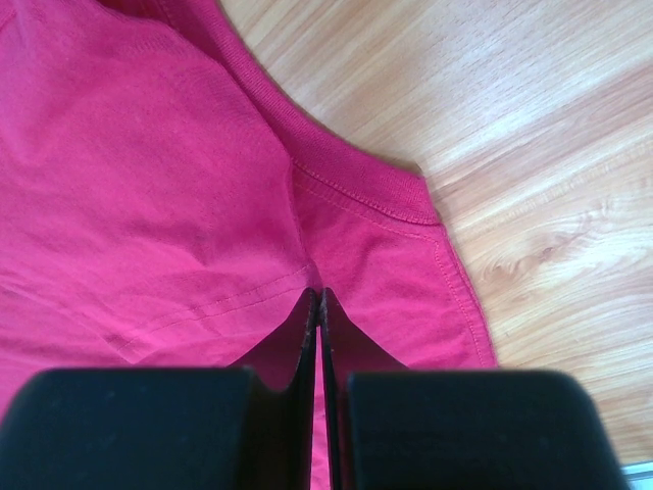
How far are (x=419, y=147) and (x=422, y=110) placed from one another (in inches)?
0.59

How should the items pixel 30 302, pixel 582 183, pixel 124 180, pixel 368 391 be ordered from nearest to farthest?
1. pixel 368 391
2. pixel 582 183
3. pixel 124 180
4. pixel 30 302

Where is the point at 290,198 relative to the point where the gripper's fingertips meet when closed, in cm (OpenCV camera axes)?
(-1.3, -4.0, 2.9)

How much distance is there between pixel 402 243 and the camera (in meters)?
0.180

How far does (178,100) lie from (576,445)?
167mm

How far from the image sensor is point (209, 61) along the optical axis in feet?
0.488

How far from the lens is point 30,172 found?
189 millimetres

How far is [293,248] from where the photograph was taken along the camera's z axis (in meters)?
0.188

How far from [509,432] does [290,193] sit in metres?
0.154

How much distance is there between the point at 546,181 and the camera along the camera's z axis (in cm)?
16.1

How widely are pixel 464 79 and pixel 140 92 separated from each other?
12.6 cm

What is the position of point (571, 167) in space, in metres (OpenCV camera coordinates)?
(0.100, -0.030, 0.156)

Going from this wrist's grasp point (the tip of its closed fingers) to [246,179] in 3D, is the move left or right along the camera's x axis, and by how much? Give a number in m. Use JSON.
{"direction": "left", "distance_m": 0.032}

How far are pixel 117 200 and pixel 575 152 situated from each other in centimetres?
20.2

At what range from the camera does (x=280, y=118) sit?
0.527 feet

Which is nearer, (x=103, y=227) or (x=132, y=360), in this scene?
(x=103, y=227)

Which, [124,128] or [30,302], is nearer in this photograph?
[124,128]

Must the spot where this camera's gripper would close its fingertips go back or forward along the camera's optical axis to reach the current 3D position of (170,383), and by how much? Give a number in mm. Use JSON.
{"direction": "back", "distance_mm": 116}

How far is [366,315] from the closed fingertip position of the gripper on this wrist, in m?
0.074

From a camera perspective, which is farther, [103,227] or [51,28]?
[103,227]

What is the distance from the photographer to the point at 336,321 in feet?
0.358

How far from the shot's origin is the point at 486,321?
0.669 feet

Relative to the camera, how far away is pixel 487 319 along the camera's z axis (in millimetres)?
211

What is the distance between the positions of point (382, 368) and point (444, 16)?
119 millimetres

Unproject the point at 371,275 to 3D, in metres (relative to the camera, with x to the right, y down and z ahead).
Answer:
(0.024, 0.016, 0.194)

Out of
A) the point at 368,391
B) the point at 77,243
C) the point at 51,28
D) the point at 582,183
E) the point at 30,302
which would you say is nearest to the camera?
the point at 368,391

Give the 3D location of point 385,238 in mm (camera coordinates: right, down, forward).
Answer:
(29, -2, 181)
